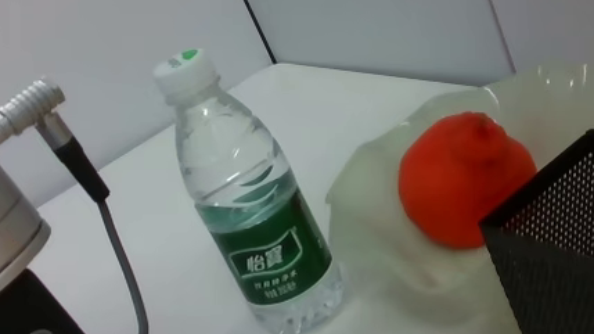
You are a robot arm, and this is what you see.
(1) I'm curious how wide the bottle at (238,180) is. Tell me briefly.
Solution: Just about 2.3 inches.
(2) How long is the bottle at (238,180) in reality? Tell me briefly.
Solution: 7.0 inches, roughly.
